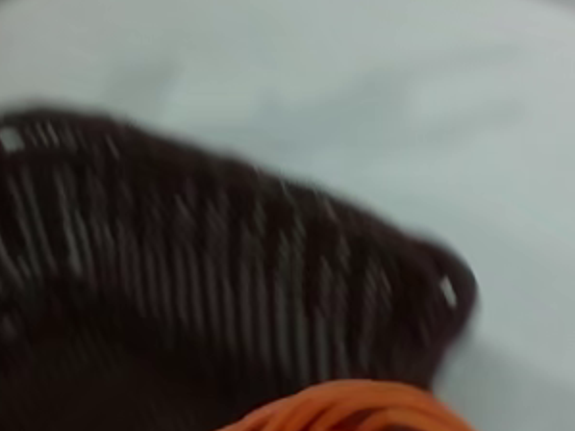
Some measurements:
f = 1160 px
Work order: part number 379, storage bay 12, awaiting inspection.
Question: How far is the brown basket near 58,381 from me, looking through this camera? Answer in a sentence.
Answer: From the viewpoint of this photo, the brown basket near 58,381 is 0.548 m away.

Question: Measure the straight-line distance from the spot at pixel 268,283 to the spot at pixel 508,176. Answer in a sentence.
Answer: The direct distance between the spot at pixel 268,283 and the spot at pixel 508,176 works out to 0.174 m.

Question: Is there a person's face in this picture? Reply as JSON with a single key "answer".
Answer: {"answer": "no"}

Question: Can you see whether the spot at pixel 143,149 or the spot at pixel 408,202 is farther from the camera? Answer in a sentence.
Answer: When the spot at pixel 143,149 and the spot at pixel 408,202 are compared by camera distance, the farther is the spot at pixel 408,202.

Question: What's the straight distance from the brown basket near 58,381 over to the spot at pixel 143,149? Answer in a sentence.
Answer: A string stretched from the brown basket near 58,381 to the spot at pixel 143,149 would measure 0.120 m.

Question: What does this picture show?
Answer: It is a blurry close-up of a dark, ribbed, basket-like object against a pale surface, with part of an orange ridged object at the bottom edge.

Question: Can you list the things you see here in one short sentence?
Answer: A dark brown ribbed basket-like object, a curved orange ridged object, and a pale white surface.

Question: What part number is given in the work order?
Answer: Part number 379

